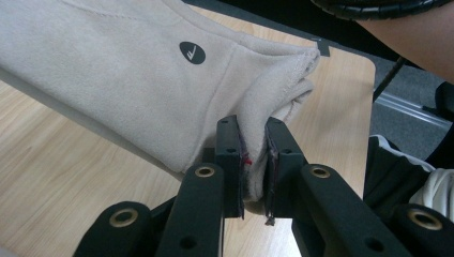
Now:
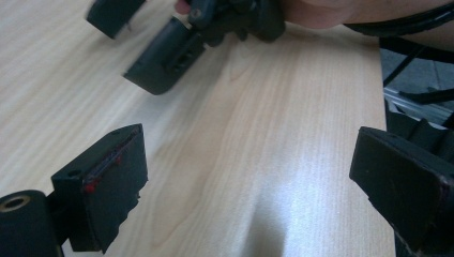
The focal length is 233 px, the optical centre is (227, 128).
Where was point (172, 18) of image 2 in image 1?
moved
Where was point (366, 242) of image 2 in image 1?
hidden
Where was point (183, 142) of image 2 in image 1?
hidden
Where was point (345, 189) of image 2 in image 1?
hidden
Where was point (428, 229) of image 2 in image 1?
on the gripper
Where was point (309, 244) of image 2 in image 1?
hidden
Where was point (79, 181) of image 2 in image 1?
on the gripper
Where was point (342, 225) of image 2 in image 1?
hidden
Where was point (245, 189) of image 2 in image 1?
hidden
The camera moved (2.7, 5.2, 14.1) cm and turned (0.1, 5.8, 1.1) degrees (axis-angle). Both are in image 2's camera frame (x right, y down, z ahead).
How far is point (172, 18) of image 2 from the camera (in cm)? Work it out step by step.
Match in image 1: it moved, so can't triangulate
Estimated depth ≈ 11.4 cm
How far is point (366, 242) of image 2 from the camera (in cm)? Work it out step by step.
Match in image 1: hidden, so can't triangulate
Estimated depth ≈ 13.2 cm
